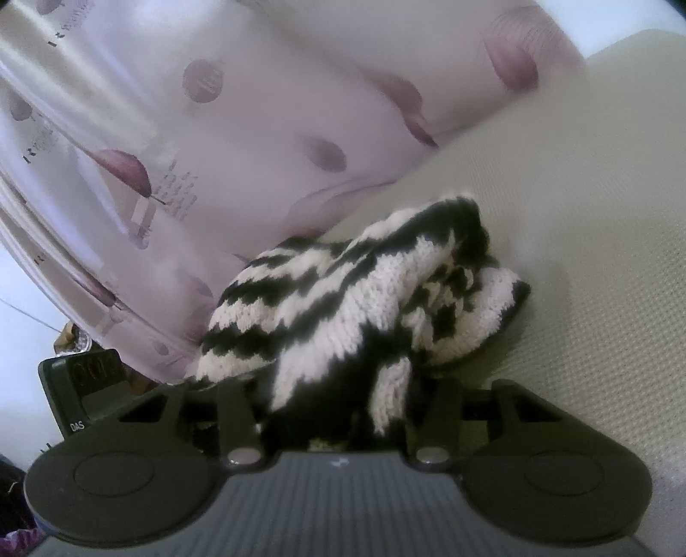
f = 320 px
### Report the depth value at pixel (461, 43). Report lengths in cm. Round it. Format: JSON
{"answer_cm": 27}

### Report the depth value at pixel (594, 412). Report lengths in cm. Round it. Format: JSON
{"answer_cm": 8}

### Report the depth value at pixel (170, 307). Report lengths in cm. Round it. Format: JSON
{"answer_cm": 82}

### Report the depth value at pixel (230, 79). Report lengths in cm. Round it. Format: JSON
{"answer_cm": 38}

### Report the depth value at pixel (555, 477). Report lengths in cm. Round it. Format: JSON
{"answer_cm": 4}

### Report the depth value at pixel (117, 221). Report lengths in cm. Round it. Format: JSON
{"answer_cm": 67}

